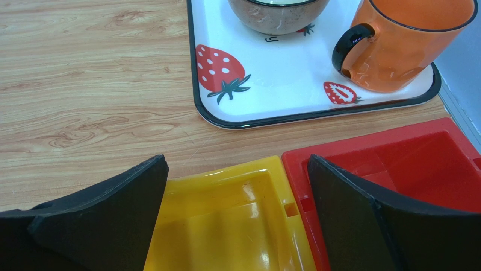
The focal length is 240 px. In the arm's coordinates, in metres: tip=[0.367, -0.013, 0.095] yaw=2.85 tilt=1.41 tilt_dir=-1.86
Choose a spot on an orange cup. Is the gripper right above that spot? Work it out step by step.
Orange cup: pixel (403, 31)
Where the gripper would land: (236, 164)
Offset right in the picture: about 0.135 m
Offset up in the picture: about 0.109 m
Picture right, in the arm's axes = (cos(yaw), sin(yaw)) = (cos(2.85), sin(2.85)) = (-0.958, 0.287)
Picture up, in the arm's axes = (-sin(yaw), cos(yaw)) = (-0.287, -0.958)
Move = offset right * picture right + offset up * picture up = 0.135 * (-0.958, 0.287) + 0.109 * (-0.287, -0.958) = (-0.161, -0.066) m
New position = tip + move = (0.367, -0.013) + (-0.161, -0.066) = (0.206, -0.079) m
Length of the move = sqrt((-0.161)^2 + (-0.066)^2) = 0.174 m
Lined up (within 0.02 m)? 0.174 >= 0.02, so no
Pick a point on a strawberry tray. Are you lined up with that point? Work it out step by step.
Strawberry tray: pixel (268, 81)
Where the gripper would land: (236, 164)
Offset right in the picture: about 0.033 m
Offset up in the picture: about 0.132 m
Picture right, in the arm's axes = (cos(yaw), sin(yaw)) = (cos(2.85), sin(2.85)) = (-0.958, 0.287)
Picture up, in the arm's axes = (-sin(yaw), cos(yaw)) = (-0.287, -0.958)
Move = offset right * picture right + offset up * picture up = 0.033 * (-0.958, 0.287) + 0.132 * (-0.287, -0.958) = (-0.069, -0.117) m
New position = tip + move = (0.367, -0.013) + (-0.069, -0.117) = (0.298, -0.130) m
Length of the move = sqrt((-0.069)^2 + (-0.117)^2) = 0.136 m
Lined up (within 0.02 m)? 0.136 >= 0.02, so no
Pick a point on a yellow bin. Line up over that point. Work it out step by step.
Yellow bin: pixel (229, 228)
Where the gripper would land: (236, 164)
Offset right in the picture: about -0.008 m
Offset up in the picture: about -0.024 m
Picture right, in the arm's axes = (cos(yaw), sin(yaw)) = (cos(2.85), sin(2.85)) = (-0.958, 0.287)
Picture up, in the arm's axes = (-sin(yaw), cos(yaw)) = (-0.287, -0.958)
Move = offset right * picture right + offset up * picture up = -0.008 * (-0.958, 0.287) + (-0.024) * (-0.287, -0.958) = (0.015, 0.021) m
New position = tip + move = (0.367, -0.013) + (0.015, 0.021) = (0.382, 0.008) m
Length of the move = sqrt(0.015^2 + 0.021^2) = 0.026 m
Already lined up (within 0.02 m)? 0.026 >= 0.02, so no
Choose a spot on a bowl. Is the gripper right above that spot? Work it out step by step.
Bowl: pixel (276, 17)
Where the gripper would land: (236, 164)
Offset right in the picture: about 0.041 m
Offset up in the picture: about 0.174 m
Picture right, in the arm's axes = (cos(yaw), sin(yaw)) = (cos(2.85), sin(2.85)) = (-0.958, 0.287)
Picture up, in the arm's axes = (-sin(yaw), cos(yaw)) = (-0.287, -0.958)
Move = offset right * picture right + offset up * picture up = 0.041 * (-0.958, 0.287) + 0.174 * (-0.287, -0.958) = (-0.089, -0.155) m
New position = tip + move = (0.367, -0.013) + (-0.089, -0.155) = (0.278, -0.168) m
Length of the move = sqrt((-0.089)^2 + (-0.155)^2) = 0.179 m
Lined up (within 0.02 m)? 0.179 >= 0.02, so no
